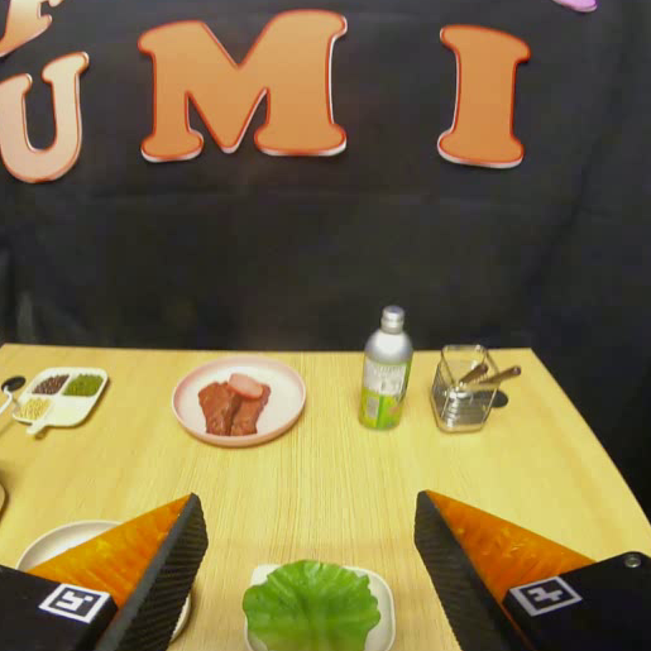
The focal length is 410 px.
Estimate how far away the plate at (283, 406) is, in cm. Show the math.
Physical span ≈ 22.0 cm
Edges: (171, 401), (305, 401)
Apparent span = 305 - 171 = 134 px
Distance from the camera = focal length * physical span / apparent span = 410 * 22.0 / 134 = 67.3 cm
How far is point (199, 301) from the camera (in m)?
0.86
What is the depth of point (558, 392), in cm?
67.1
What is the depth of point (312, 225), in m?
0.74
